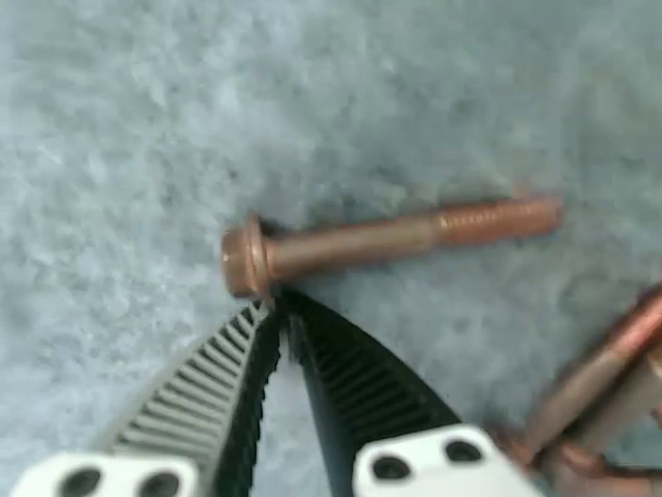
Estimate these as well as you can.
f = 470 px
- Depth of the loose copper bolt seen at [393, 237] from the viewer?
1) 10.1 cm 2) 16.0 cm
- 1
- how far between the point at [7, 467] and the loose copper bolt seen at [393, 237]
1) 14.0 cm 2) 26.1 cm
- 1
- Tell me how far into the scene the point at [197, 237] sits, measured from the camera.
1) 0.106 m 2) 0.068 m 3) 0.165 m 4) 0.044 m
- 1
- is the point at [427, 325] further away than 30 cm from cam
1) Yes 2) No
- 2
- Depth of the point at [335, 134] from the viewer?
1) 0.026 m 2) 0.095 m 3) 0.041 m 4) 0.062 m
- 2
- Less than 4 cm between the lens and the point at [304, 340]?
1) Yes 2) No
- 2
